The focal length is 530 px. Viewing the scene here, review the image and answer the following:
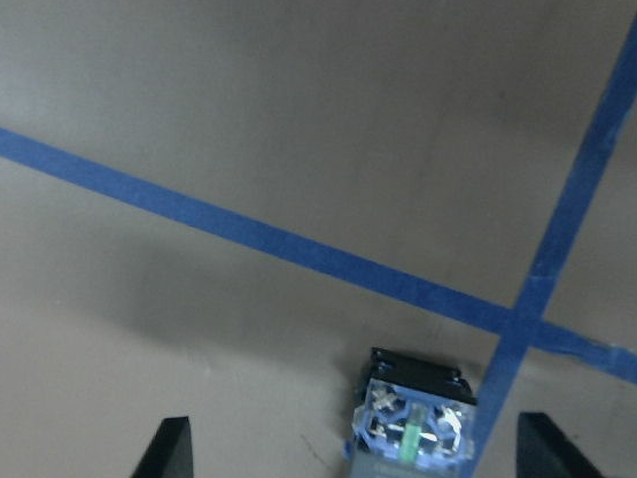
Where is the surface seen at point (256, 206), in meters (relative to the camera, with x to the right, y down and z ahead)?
(-0.022, -0.011, 0.186)

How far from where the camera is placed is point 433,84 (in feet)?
0.58

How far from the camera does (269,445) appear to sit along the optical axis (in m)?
0.20

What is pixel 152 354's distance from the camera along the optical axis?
0.20 meters

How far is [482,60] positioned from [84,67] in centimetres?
13.6

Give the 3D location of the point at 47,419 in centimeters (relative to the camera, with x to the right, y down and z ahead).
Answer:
(-10.5, 7.0, 20.4)

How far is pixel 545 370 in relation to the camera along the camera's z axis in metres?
0.18

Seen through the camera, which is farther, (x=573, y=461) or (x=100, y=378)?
(x=100, y=378)

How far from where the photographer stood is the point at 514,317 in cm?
18.3

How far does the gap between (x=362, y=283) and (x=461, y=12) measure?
3.74 inches

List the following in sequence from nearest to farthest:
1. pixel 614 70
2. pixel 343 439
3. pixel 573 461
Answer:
1. pixel 573 461
2. pixel 614 70
3. pixel 343 439

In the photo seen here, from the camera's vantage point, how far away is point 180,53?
0.18 m

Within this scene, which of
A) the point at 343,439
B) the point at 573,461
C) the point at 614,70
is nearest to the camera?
the point at 573,461

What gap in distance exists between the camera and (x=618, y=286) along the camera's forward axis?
179mm

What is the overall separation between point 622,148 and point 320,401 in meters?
0.13

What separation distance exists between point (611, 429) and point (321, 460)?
0.332 feet

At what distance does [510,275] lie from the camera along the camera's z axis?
0.18 m

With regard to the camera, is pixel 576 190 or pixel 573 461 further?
pixel 576 190

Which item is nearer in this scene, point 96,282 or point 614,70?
point 614,70

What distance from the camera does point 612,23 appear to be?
0.17m

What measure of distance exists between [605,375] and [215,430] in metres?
0.14

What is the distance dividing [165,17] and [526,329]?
0.533 feet

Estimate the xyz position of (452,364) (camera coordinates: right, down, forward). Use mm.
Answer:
(47, 44, 187)
